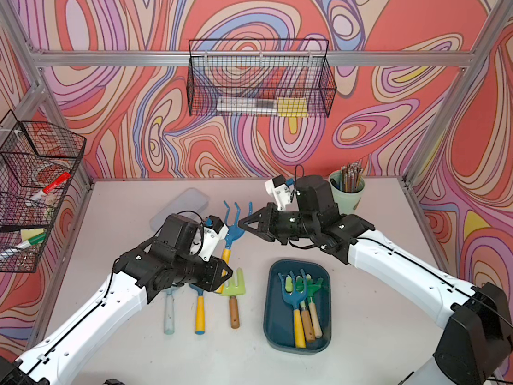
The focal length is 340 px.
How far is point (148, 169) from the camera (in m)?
1.24
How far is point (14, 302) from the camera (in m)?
0.87
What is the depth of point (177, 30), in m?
0.89
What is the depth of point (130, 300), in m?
0.50
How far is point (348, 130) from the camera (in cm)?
112.4
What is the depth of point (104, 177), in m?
1.27
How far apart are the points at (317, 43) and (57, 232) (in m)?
0.96
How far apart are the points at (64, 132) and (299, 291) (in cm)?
74.1
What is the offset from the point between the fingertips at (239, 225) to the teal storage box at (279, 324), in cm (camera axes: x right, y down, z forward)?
10.2, 25.8, 8.9
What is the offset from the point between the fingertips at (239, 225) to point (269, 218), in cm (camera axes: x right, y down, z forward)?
5.8, -1.9, -9.3
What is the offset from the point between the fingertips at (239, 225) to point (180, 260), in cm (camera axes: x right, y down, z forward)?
-11.5, 6.0, -14.4
